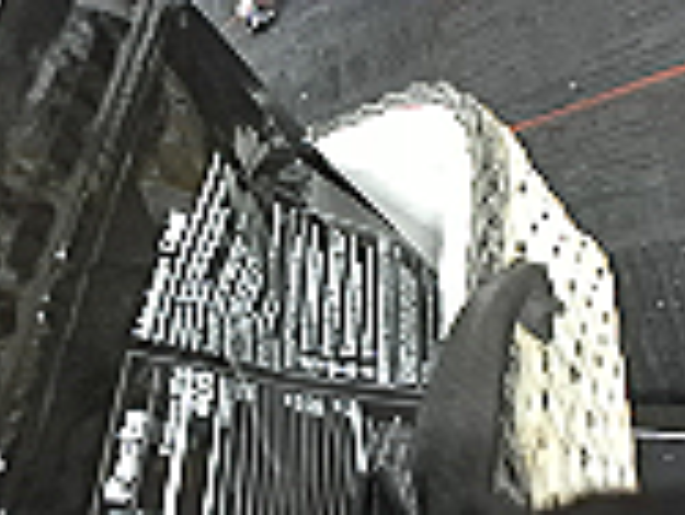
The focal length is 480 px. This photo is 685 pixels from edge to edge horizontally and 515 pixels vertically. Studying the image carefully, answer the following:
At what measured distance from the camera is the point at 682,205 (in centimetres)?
69.9

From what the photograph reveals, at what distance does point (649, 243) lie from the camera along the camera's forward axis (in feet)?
2.345

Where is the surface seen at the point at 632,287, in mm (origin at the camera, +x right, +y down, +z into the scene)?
(426, 44, 718)

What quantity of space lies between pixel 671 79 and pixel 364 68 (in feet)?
1.907

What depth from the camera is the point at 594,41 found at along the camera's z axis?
794mm

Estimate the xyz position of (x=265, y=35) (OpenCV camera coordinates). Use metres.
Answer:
(-0.208, -0.602, 1.290)

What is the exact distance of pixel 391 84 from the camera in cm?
102.7

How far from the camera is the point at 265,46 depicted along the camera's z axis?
1.278 metres

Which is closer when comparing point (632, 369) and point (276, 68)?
point (632, 369)

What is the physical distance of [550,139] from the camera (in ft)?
2.680

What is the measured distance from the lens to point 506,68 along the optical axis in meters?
0.878

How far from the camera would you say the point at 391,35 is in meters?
1.044

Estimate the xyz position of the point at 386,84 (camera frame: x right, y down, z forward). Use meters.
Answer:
(0.093, -0.371, 1.035)

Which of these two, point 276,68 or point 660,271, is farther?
point 276,68

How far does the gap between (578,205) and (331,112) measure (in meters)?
0.584

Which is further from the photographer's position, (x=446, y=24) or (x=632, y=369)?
(x=446, y=24)

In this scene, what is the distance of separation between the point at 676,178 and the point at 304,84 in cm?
80.8

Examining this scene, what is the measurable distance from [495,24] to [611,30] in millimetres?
201

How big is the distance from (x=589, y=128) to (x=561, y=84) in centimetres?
9.2

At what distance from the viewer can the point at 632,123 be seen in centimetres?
75.2

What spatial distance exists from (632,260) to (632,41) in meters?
0.343
